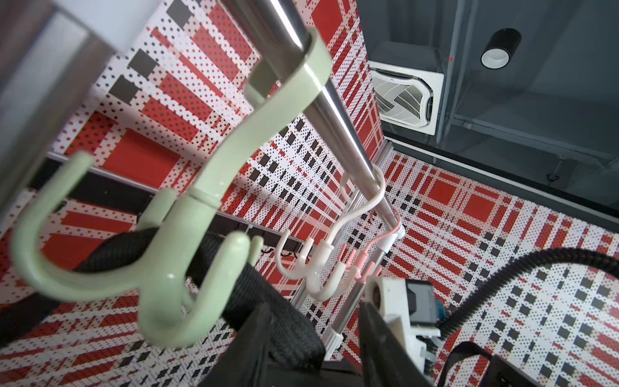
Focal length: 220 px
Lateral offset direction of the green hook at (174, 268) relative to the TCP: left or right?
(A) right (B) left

(B) left

